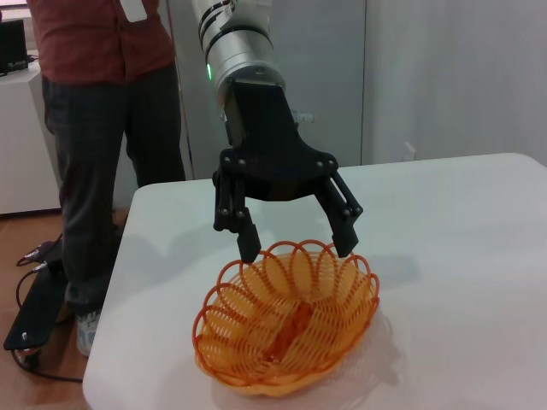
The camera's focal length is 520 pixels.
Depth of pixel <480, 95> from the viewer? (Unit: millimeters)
approximately 1232 millimeters
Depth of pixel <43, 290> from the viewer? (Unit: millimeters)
approximately 1492 millimeters
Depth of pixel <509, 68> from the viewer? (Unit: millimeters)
approximately 1109 millimeters
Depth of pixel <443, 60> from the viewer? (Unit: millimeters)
approximately 1378 millimeters
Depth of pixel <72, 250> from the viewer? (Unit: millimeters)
approximately 1290 millimeters
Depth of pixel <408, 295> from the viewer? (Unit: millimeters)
approximately 510 millimeters
